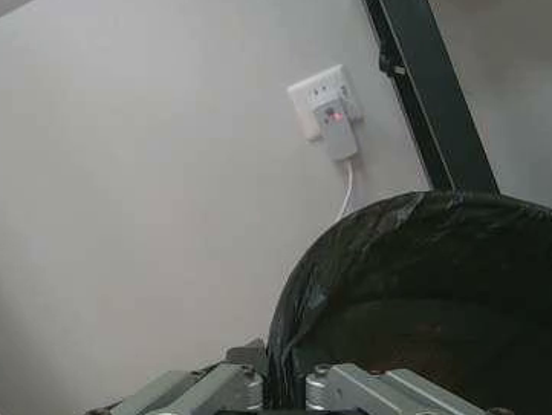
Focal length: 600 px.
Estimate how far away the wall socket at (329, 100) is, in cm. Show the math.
Real span ≈ 8.4 cm
Opposite edges: (297, 115), (352, 90)
Span in the image = sqrt((352 - 297)^2 + (115 - 90)^2) = 60 px
Distance from the camera = focal length * real span / span in the image = 600 * 8.4 / 60 = 84.0 cm
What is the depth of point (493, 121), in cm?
87.8
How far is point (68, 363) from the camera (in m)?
1.020
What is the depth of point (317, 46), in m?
0.839
